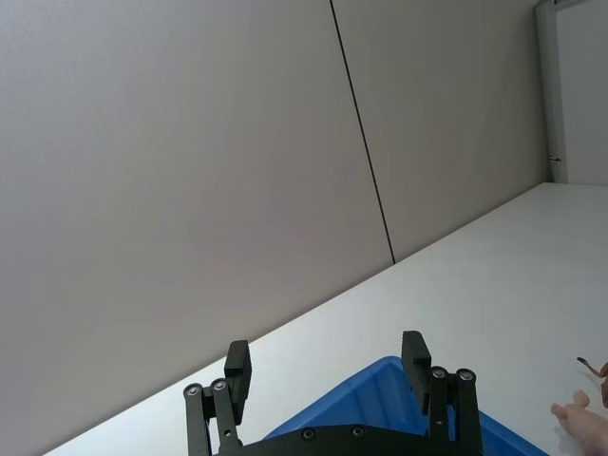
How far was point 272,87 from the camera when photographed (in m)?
0.513

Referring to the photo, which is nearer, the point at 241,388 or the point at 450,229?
the point at 241,388

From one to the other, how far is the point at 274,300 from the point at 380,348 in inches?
6.92

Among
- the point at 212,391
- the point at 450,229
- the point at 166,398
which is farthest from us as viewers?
the point at 450,229

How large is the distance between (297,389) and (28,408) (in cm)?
30.9

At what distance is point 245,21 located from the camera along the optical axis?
48.6 centimetres

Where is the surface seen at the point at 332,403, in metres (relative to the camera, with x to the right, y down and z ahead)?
(0.022, 0.146, 0.301)

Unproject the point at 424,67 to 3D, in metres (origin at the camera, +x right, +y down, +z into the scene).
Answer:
(0.198, -0.258, 0.623)

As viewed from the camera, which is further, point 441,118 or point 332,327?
point 441,118

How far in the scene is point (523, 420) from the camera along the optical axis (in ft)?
1.050

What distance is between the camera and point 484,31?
0.668m

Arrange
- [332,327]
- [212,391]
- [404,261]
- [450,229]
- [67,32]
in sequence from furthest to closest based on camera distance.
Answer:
[450,229]
[404,261]
[332,327]
[67,32]
[212,391]

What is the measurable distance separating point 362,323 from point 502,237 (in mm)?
304

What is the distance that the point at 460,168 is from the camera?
27.24 inches

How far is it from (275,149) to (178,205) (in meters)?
0.153

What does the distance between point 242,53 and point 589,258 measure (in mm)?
545

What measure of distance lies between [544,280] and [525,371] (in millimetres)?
175

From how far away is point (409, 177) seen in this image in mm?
643

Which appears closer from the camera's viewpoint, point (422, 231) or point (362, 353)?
point (362, 353)

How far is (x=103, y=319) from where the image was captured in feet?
1.474

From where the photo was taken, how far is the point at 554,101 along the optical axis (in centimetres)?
72.8

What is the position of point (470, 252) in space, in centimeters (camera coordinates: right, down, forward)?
(27.2, 4.9, 61.5)

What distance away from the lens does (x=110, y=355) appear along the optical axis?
1.505 ft
